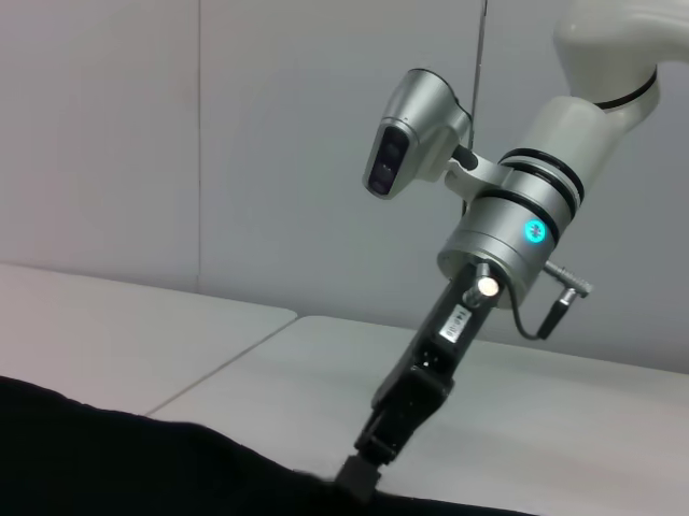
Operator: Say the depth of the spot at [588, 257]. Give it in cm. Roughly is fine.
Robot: The camera is 82 centimetres from the spot at [588, 257].
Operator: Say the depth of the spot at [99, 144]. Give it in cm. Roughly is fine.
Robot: The camera is 99 centimetres from the spot at [99, 144].
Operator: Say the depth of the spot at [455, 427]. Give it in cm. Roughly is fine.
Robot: The camera is 60 centimetres from the spot at [455, 427].
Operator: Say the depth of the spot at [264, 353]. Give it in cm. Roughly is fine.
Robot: The camera is 76 centimetres from the spot at [264, 353].
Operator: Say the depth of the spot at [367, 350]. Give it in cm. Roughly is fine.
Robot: The camera is 78 centimetres from the spot at [367, 350].
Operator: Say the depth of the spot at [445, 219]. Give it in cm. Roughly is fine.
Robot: The camera is 86 centimetres from the spot at [445, 219].
